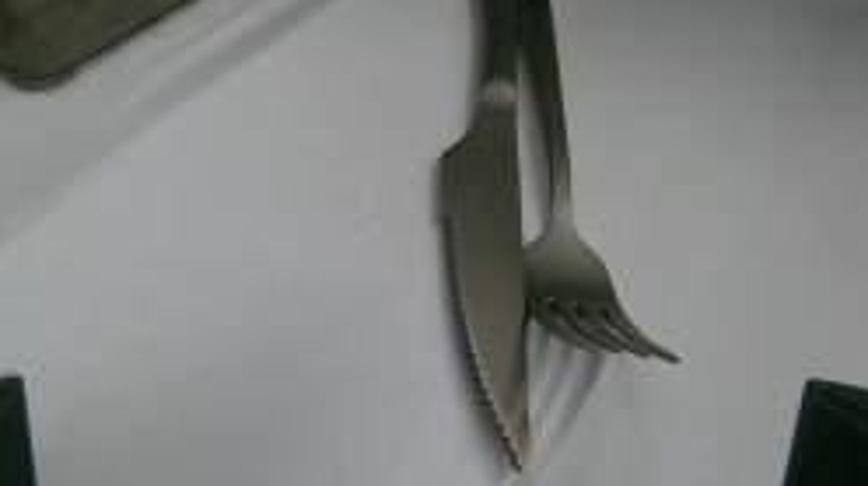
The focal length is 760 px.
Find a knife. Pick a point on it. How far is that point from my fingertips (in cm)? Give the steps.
Where the fingertips would meet: at (404, 403), depth ≈ 11.4 cm
Knife: at (481, 162), depth ≈ 20.6 cm
Ahead = object depth - fingertip depth = 20.6 - 11.4 = 9.2 cm
Right of the fingertips ≈ 2.9 cm
Down from the fingertips ≈ -5.9 cm
Straight-line distance = √(ahead² + right² + down²) = √(9.2² + 2.9² + (-5.9)²) = 11.3 cm
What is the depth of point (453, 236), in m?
0.188
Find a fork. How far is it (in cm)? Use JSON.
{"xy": [572, 305], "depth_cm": 17.8}
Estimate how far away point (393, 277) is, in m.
0.183
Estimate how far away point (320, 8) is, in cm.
25.1
